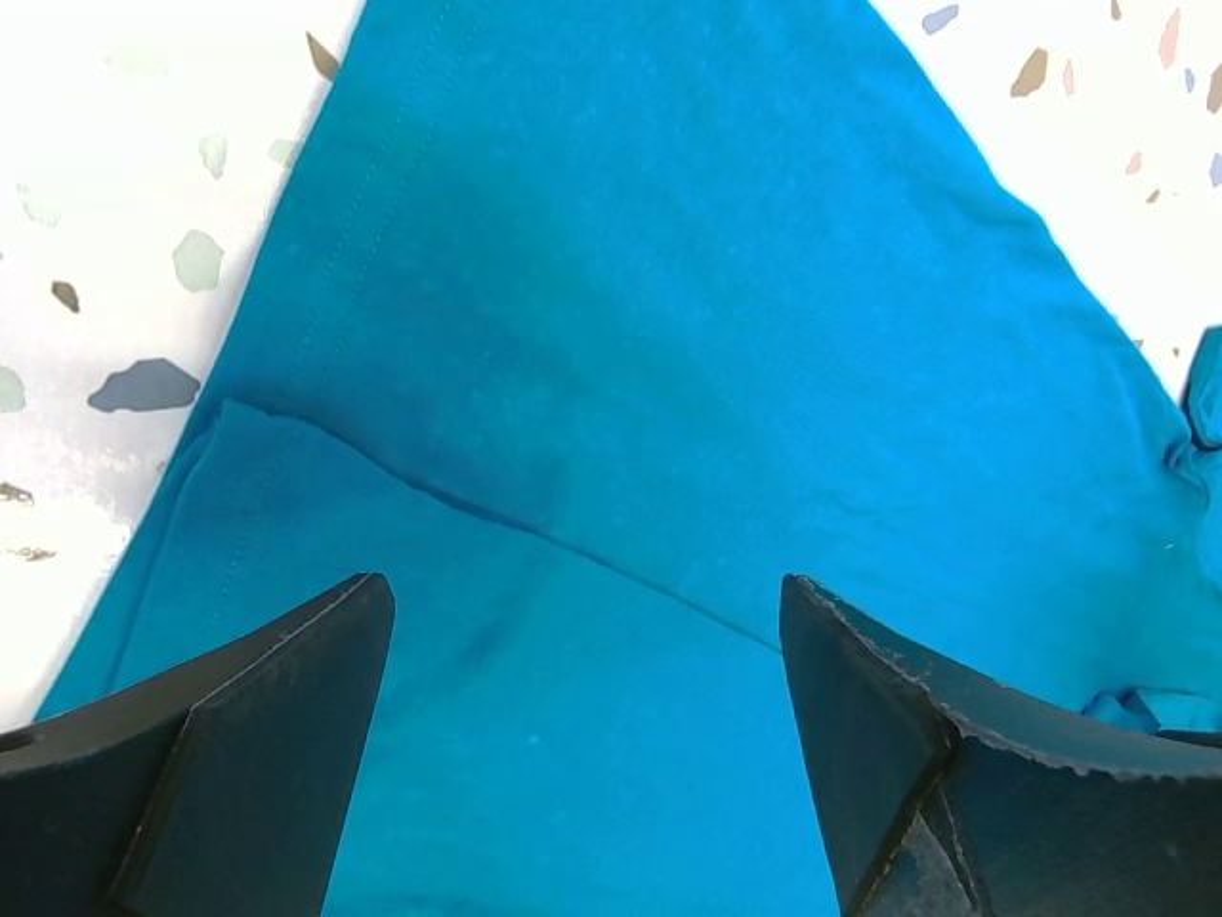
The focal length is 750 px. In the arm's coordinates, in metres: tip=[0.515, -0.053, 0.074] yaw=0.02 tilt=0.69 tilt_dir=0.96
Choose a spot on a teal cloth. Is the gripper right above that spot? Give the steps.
Teal cloth: pixel (646, 314)
Going straight down, the gripper lands at: (494, 499)
Error right in the image ≈ 0.045 m
Error up in the image ≈ 0.047 m
Image right, in the arm's axes = (cos(yaw), sin(yaw)) = (cos(0.02), sin(0.02)) = (1.000, 0.020)
Image up, in the arm's axes = (-sin(yaw), cos(yaw)) = (-0.020, 1.000)
Move = error right × image right + error up × image up = 0.045 × (1.000, 0.020) + 0.047 × (-0.020, 1.000) = (0.044, 0.048) m
Target = tip + move = (0.515, -0.053) + (0.044, 0.048) = (0.559, -0.005) m
Length of the move = √(0.044² + 0.048²) = 0.065 m
Lined up (within 0.02 m)? 0.065 ≥ 0.02, so no
